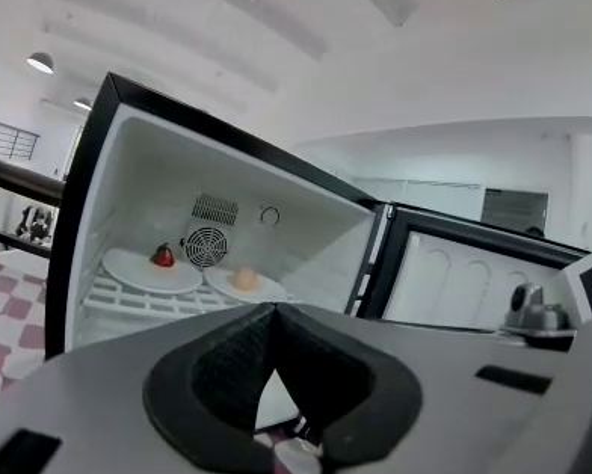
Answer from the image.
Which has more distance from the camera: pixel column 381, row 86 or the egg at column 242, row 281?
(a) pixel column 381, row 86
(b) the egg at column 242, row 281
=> a
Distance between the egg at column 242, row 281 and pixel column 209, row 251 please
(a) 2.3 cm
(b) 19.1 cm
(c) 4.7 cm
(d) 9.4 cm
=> d
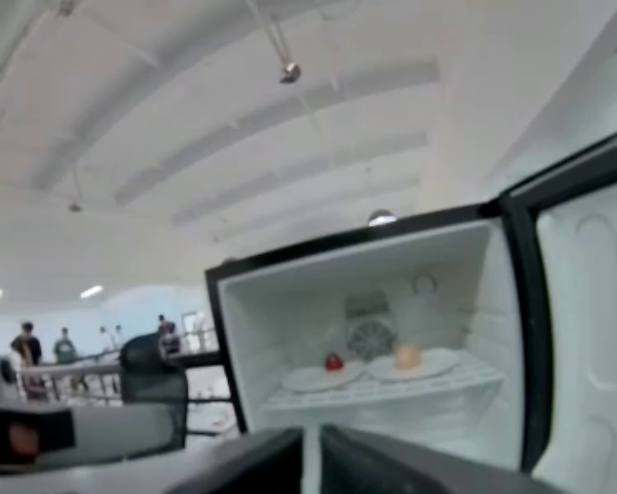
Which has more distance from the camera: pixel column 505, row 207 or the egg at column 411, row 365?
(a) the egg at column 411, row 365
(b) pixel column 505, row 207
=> a
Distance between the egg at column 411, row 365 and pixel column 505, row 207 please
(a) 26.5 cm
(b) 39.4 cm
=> a
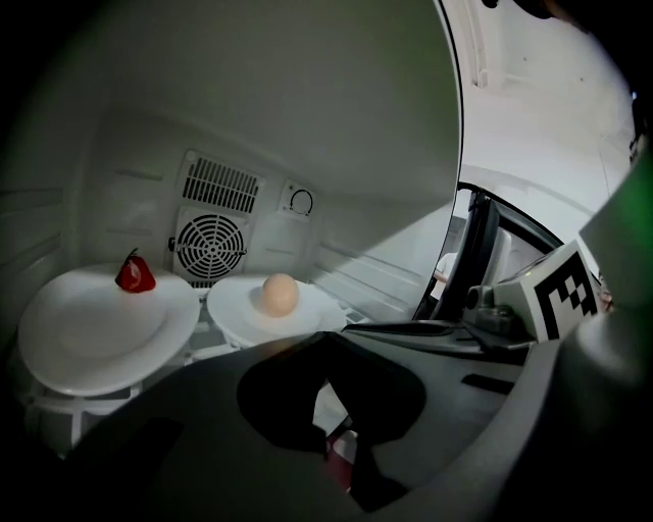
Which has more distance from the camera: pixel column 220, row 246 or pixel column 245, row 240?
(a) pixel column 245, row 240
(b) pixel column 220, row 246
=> a
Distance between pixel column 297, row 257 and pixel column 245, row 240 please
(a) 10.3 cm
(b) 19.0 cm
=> a
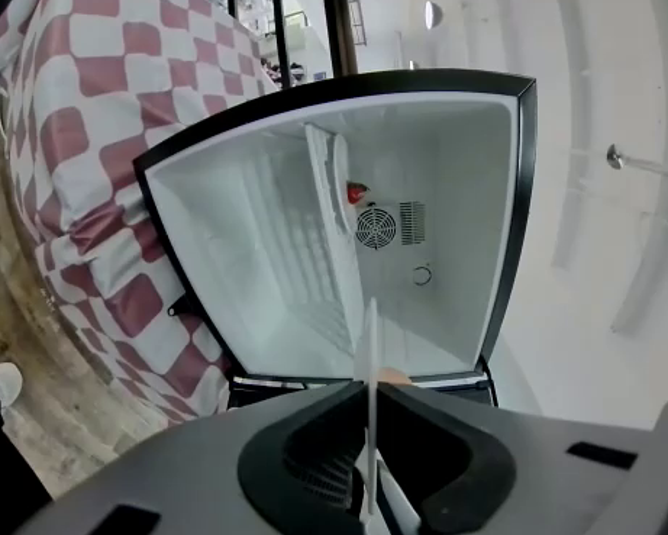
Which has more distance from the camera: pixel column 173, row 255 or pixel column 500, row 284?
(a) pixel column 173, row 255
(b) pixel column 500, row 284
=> a
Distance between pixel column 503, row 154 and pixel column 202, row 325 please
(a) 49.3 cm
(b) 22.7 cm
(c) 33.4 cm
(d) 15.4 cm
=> a
